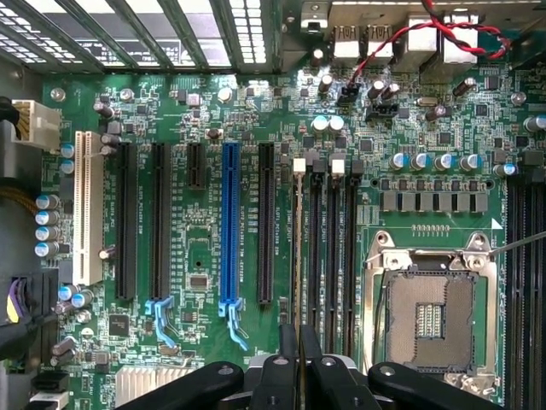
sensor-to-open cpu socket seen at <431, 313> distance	19.4 cm
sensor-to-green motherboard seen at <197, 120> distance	19.9 cm
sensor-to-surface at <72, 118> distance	19.9 cm
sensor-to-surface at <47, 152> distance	19.9 cm
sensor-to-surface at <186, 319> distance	19.8 cm
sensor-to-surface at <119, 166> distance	19.2 cm
